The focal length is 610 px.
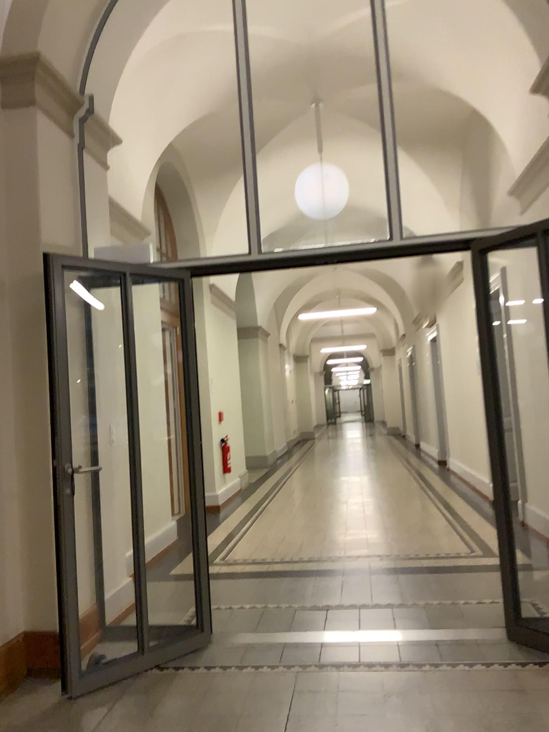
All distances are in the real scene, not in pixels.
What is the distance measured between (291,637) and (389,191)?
2.57 meters

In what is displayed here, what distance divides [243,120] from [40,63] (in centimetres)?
118

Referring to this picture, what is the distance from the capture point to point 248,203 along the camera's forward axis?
3.61 m

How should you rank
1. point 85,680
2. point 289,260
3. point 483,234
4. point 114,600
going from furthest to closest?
point 114,600 > point 289,260 > point 483,234 > point 85,680

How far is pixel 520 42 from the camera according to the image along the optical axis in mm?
4191

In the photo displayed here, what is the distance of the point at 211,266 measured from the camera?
11.5ft

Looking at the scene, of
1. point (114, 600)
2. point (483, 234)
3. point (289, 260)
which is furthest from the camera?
point (114, 600)

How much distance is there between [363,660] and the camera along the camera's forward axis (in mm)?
2982

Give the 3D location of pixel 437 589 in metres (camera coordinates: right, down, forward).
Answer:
(1.07, 1.51, 3.97)

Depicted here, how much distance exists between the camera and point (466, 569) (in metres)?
4.35

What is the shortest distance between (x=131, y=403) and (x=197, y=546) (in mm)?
1046

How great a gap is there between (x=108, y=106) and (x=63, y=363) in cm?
215

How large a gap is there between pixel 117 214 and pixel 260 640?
268cm

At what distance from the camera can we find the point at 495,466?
3.28 meters

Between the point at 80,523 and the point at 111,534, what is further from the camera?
the point at 111,534

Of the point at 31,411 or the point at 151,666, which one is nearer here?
the point at 151,666

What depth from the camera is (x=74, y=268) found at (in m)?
3.11

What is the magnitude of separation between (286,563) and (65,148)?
10.9 feet

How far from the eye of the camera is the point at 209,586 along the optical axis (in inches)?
170

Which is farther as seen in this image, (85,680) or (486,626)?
(486,626)

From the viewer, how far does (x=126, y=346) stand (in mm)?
3547

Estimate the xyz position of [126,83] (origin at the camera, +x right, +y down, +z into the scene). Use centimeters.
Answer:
(-100, -186, 412)

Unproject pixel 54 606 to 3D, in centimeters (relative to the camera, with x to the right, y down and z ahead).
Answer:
(-113, 128, 313)
